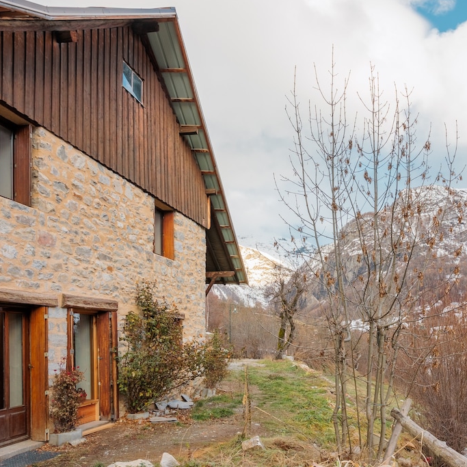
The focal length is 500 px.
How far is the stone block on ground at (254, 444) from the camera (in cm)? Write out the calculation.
Edges: (241, 446), (264, 445)
True size ≈ 30.7 cm
Apparent size = √((264 - 241)² + (446 - 445)²) = 23 px
Depth = focal length × true size / apparent size = 500 × 30.7 / 23 = 667.4 cm
